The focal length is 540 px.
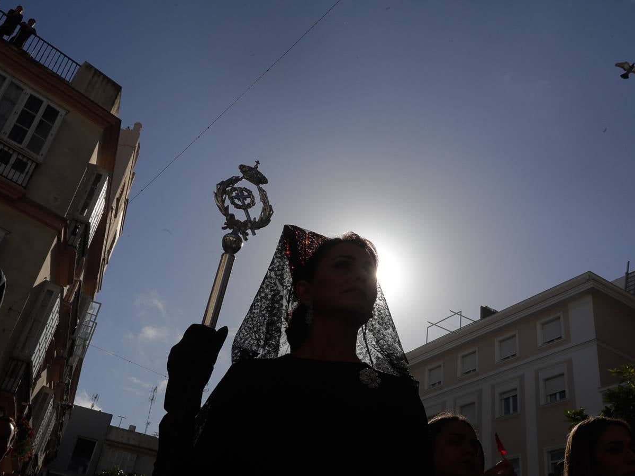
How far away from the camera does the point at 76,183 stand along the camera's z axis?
513 inches

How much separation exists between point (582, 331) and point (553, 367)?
192cm

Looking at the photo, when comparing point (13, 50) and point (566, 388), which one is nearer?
point (13, 50)

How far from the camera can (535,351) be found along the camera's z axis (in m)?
24.3

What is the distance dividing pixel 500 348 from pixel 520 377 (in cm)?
227

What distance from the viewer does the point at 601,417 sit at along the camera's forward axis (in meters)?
3.64

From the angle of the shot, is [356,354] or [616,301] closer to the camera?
[356,354]

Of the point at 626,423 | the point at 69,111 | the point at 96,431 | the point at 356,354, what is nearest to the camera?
the point at 356,354

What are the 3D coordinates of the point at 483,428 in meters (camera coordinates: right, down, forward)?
(7.62, 8.74, 25.04)

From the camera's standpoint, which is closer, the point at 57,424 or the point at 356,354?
the point at 356,354

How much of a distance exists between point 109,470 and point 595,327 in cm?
3670

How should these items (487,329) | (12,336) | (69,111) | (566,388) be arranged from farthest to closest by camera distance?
(487,329) → (566,388) → (69,111) → (12,336)

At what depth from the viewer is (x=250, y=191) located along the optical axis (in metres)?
3.70

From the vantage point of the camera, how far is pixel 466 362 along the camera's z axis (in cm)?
2819

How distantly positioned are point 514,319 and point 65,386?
20.3m

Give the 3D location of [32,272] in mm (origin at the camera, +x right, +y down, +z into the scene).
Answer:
(-6125, 744, 11585)

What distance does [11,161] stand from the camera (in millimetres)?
11991

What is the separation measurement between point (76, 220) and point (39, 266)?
1.62 m

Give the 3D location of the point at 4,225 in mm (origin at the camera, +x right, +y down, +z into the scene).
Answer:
(-6670, -276, 11501)

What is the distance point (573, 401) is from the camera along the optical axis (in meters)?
21.3

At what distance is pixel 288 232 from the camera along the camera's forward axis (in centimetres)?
299

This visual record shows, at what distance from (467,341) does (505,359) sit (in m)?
2.78

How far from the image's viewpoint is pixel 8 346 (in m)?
11.4
